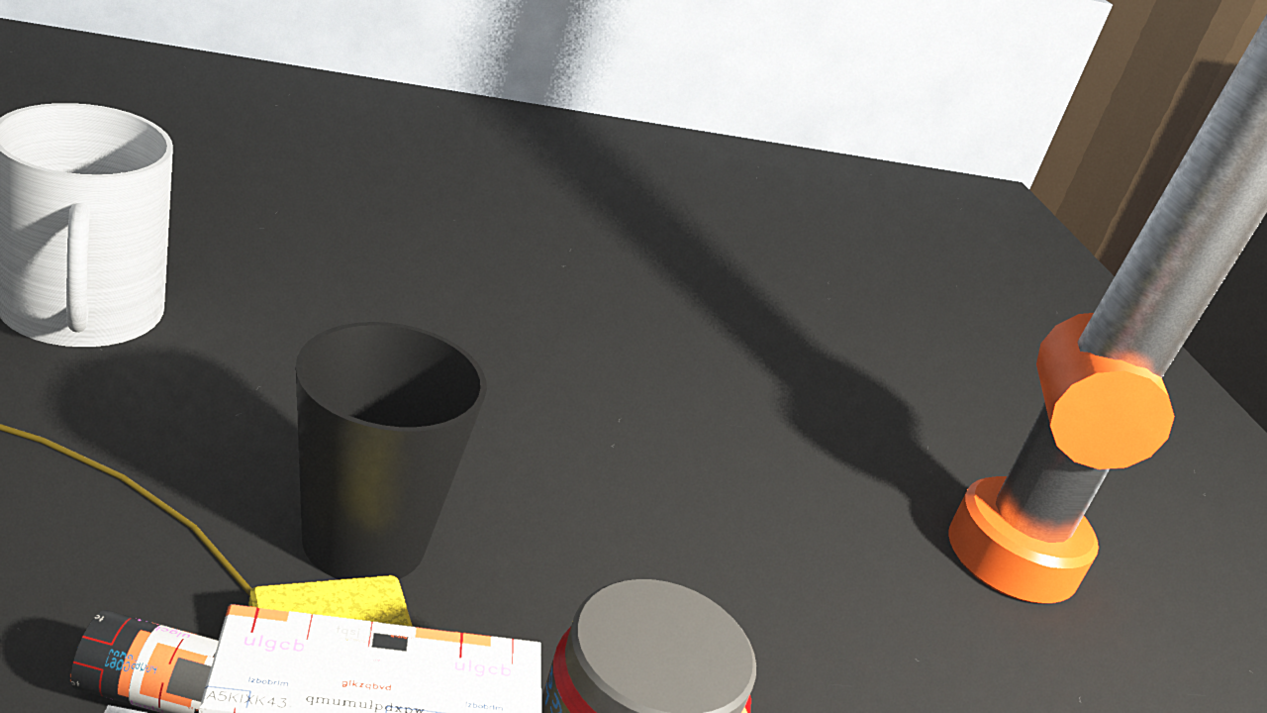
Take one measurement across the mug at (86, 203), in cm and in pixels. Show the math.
True span: about 14.1 cm
Edges: (86, 104), (86, 346)
Span in pixels = 346 - 104 = 242 px
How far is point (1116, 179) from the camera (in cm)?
279.3
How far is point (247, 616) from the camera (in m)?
0.350
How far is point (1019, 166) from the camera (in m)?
1.321
